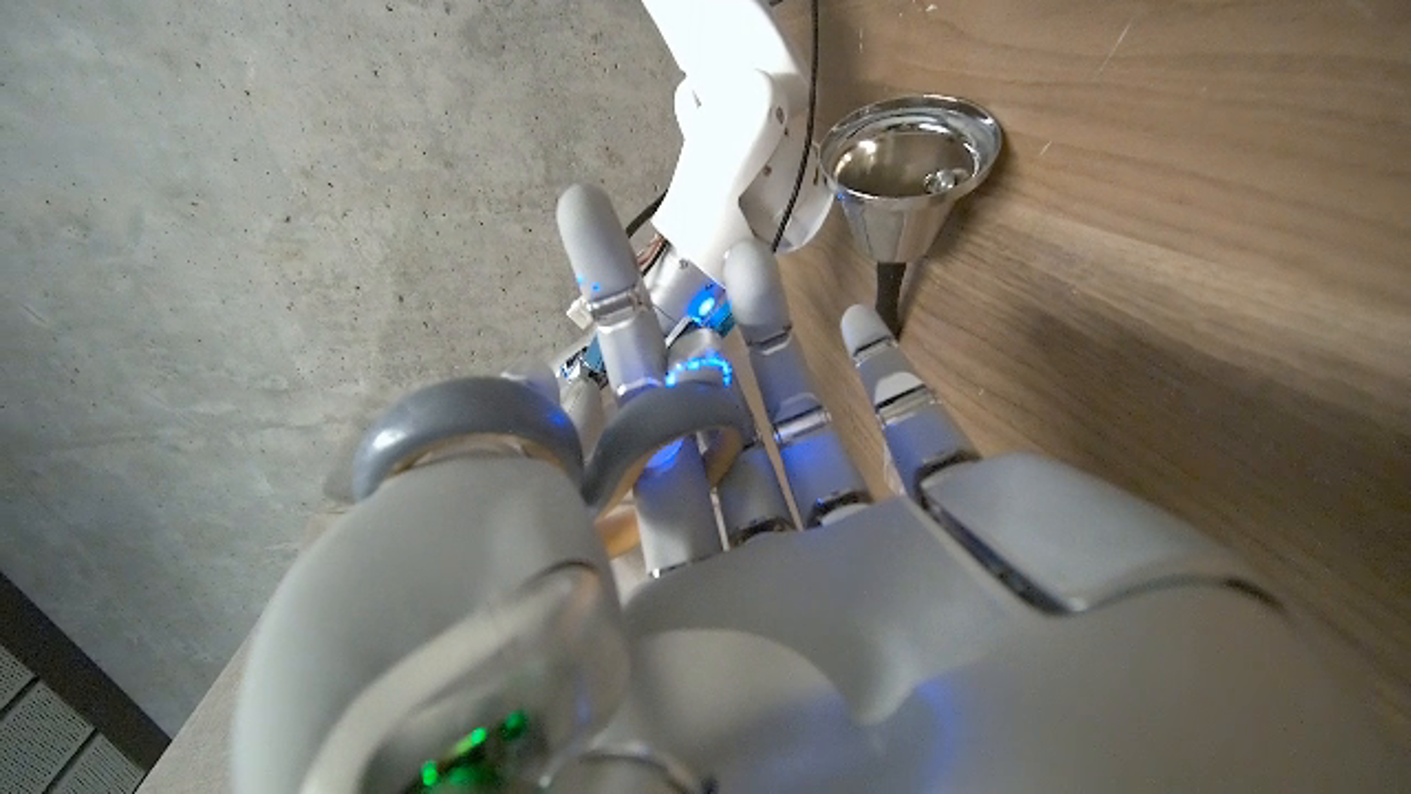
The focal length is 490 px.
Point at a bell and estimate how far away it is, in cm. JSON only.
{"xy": [905, 151], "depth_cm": 24.0}
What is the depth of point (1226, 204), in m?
0.136
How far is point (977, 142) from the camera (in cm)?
22.1
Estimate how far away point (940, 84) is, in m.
0.252
